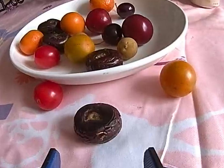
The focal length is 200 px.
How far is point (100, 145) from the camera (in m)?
0.172
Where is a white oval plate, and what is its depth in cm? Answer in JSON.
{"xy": [177, 20], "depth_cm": 24.7}
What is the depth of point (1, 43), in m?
0.353
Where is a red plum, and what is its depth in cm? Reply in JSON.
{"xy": [48, 95], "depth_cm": 19.8}
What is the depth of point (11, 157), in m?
0.177
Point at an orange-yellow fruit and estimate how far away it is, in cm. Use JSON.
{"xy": [177, 78], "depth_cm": 17.4}
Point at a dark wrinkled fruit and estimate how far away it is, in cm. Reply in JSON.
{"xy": [97, 123], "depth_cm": 16.4}
